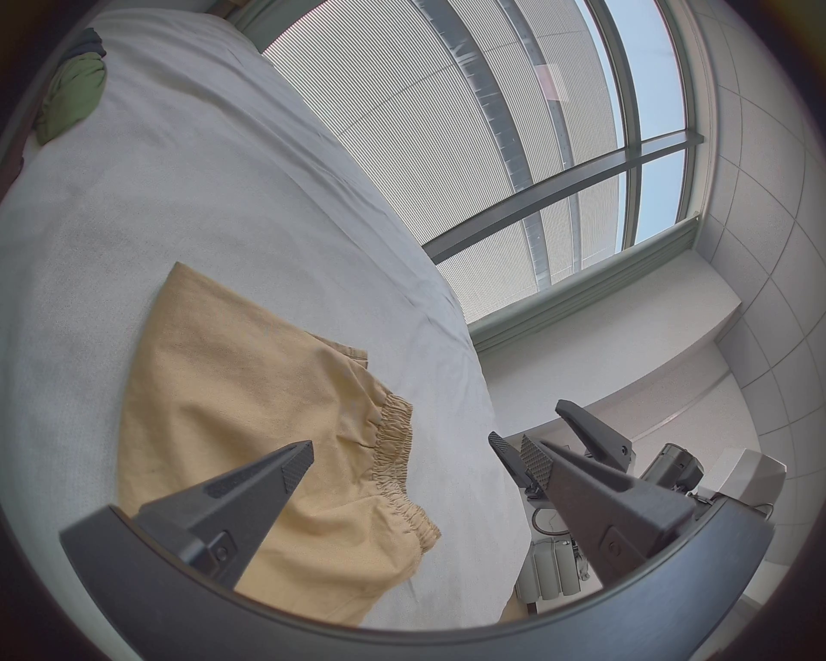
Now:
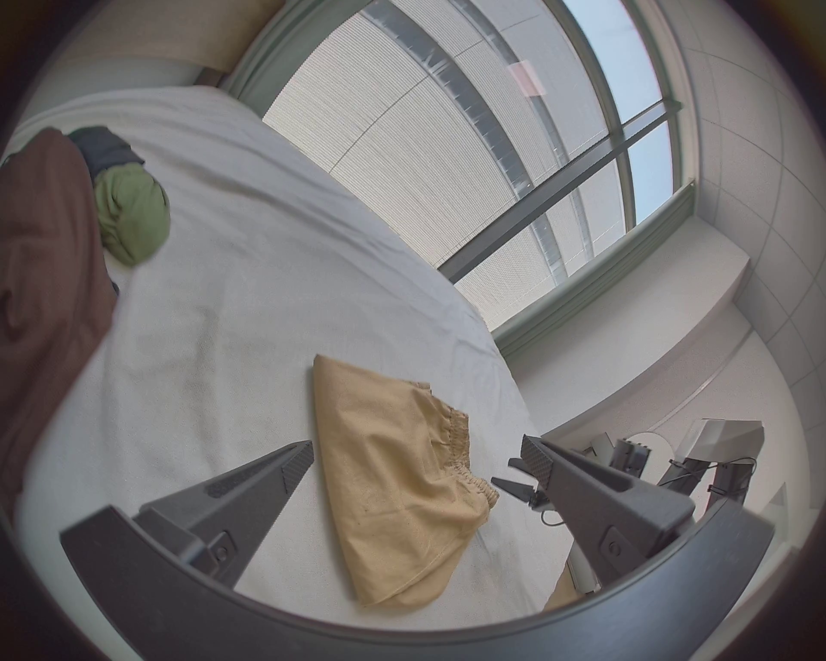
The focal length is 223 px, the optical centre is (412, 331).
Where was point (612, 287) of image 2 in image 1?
[597, 302]
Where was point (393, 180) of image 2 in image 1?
[389, 141]
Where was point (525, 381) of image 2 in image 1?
[495, 380]
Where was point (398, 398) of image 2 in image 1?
[285, 356]
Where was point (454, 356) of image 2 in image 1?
[416, 333]
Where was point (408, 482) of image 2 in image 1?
hidden
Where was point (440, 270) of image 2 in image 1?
[424, 248]
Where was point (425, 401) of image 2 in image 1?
[344, 373]
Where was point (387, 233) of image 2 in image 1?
[368, 190]
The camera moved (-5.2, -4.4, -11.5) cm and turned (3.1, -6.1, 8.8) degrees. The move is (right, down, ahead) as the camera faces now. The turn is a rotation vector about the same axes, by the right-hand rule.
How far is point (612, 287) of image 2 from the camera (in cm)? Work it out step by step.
Same point in image 1: (597, 302)
Lens distortion: too large to triangulate
Depth by eye ≈ 159.7 cm
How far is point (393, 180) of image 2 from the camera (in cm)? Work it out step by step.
Same point in image 1: (389, 141)
Lens distortion: too large to triangulate
Depth by eye ≈ 103.0 cm
